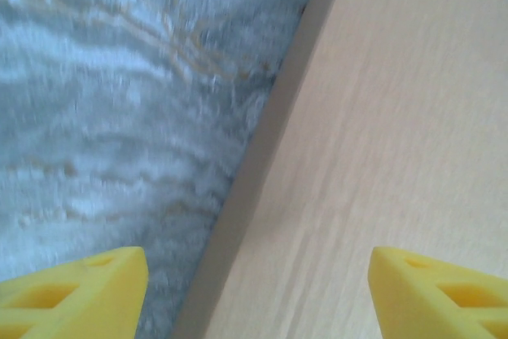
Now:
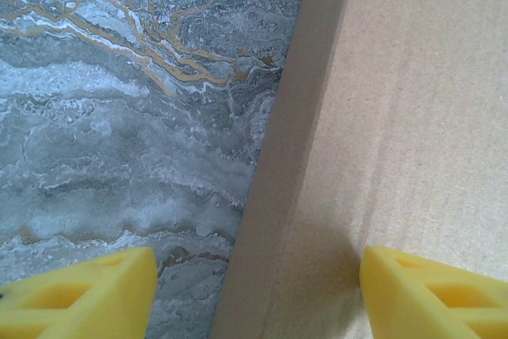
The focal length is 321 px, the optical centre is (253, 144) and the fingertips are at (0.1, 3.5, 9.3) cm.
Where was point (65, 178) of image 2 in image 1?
[102, 130]
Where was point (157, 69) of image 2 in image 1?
[180, 60]
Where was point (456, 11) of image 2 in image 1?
[406, 38]
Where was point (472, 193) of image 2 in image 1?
[411, 168]
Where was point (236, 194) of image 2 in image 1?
[229, 166]
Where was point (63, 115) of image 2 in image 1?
[108, 83]
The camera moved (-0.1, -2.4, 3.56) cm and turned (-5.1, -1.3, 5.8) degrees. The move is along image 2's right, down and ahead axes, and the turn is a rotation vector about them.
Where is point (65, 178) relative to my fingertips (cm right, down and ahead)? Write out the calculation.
Match in image 1: (102, 130)
Lens distortion: small
Corrected for the turn = (102, 130) rotated by (5.1, 1.3, -5.8) degrees = (108, 116)
Disparity in y = 116 − 178 = -62 px
Pixels from centre = 116 − 144 = -28 px
Depth = (focal length × move down − pixels from centre × move ahead) / disparity = (321 × (-2.4) − (-28) × 3.56) / (-62) = (-770.4 − (-99.68)) / (-62) = -670.72 / (-62) = 10.8 cm
Right of the camera = (x − centre x) × depth / focal length = (65 − 253) × 10.8 / 321 = -6.3 cm
Down from the camera = (y − centre y) × depth / focal length = (178 − 144) × 10.8 / 321 = 1.1 cm
Offset = (right, down, depth) − fingertips = (-6.3, 1.1, 10.8) − (0.1, 3.5, 9.3) = (-6.4, -2.4, 1.5) cm
Between the fingers? no
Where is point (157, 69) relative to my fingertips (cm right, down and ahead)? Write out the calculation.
Match in image 1: (180, 60)
Lens distortion: small
Corrected for the turn = (180, 60) rotated by (5.1, 1.3, -5.8) degrees = (176, 37)
Disparity in y = 37 − 69 = -32 px
Pixels from centre = 37 − 144 = -107 px
Depth = (focal length × move down − pixels from centre × move ahead) / disparity = (321 × (-2.4) − (-107) × 3.56) / (-32) = (-770.4 − (-380.92)) / (-32) = -389.48 / (-32) = 12.2 cm
Right of the camera = (x − centre x) × depth / focal length = (157 − 253) × 12.2 / 321 = -3.6 cm
Down from the camera = (y − centre y) × depth / focal length = (69 − 144) × 12.2 / 321 = -2.9 cm
Offset = (right, down, depth) − fingertips = (-3.6, -2.9, 12.2) − (0.1, 3.5, 9.3) = (-3.7, -6.4, 2.9) cm
Between the fingers? no
